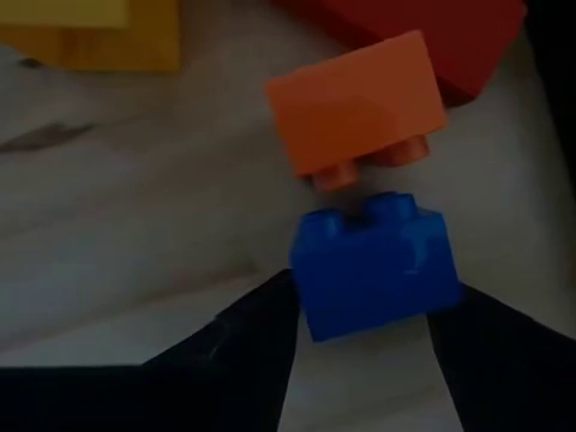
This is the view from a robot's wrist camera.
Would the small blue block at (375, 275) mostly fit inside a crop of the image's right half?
yes

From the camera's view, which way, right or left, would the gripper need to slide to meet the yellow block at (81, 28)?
left

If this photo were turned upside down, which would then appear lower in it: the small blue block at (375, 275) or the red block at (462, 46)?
the red block

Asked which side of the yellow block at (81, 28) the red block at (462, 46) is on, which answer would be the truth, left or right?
right

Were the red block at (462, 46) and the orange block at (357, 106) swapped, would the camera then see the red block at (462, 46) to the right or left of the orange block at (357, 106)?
left

